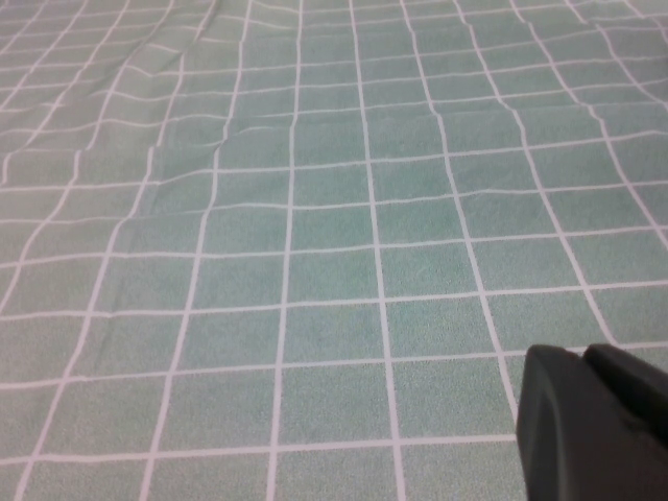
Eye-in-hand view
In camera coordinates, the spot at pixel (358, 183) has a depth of 38.2 cm.
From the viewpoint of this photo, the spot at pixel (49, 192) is 40.5 cm away.
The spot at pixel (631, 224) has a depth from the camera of 33.2 cm.
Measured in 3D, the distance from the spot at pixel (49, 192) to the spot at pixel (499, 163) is 28.3 cm.
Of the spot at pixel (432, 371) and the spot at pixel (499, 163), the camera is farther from the spot at pixel (499, 163).
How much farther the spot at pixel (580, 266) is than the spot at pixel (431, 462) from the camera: 7.1 cm.
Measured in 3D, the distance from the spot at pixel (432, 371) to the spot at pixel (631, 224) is 14.4 cm.
